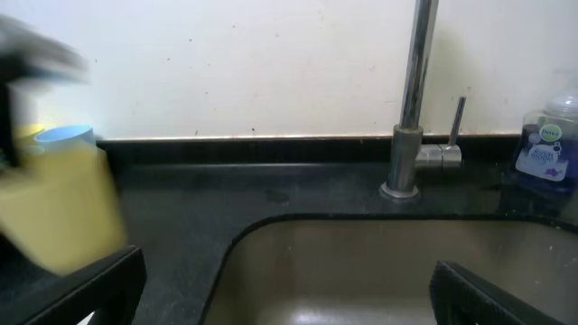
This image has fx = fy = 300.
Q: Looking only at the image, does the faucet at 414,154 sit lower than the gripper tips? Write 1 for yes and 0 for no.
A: 0
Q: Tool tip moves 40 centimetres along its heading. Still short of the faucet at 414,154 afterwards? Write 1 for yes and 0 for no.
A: 0
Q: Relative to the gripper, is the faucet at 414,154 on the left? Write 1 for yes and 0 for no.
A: 0
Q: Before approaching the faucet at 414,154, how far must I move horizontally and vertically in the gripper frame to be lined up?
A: 16.3 centimetres to the right / 9.8 centimetres down
